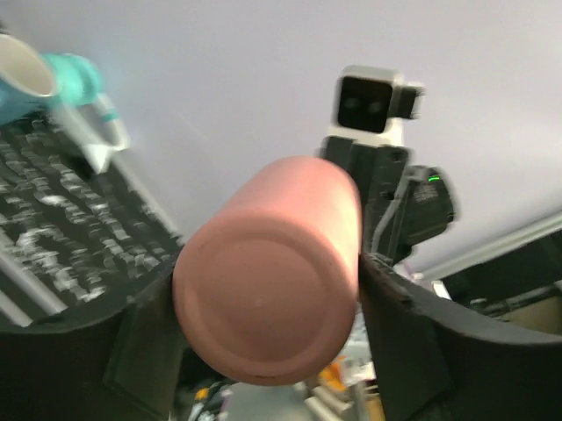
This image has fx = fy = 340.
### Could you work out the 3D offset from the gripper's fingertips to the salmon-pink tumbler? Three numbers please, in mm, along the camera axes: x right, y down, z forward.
(-3, 0, -46)

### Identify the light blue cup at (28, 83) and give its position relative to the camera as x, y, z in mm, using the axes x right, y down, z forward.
(-304, -156, 405)

